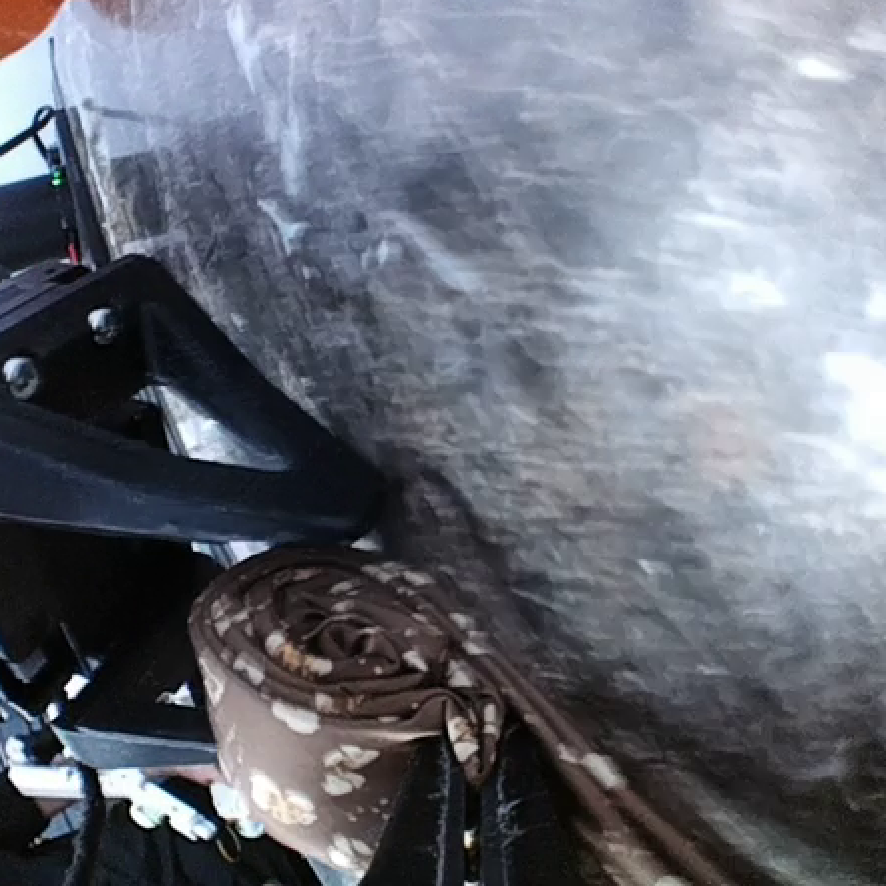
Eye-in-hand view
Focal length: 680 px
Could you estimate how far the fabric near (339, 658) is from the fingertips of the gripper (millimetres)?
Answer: 26 millimetres
